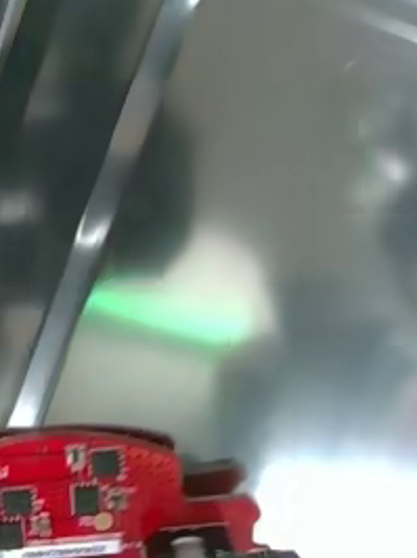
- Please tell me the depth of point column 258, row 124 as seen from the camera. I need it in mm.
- 151 millimeters
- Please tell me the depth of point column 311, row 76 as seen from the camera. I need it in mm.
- 149 millimeters
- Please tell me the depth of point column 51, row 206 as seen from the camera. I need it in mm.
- 149 millimeters
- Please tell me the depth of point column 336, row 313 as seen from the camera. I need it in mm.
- 170 millimeters
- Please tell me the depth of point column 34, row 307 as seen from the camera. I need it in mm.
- 156 millimeters
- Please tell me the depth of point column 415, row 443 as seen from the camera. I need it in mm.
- 187 millimeters
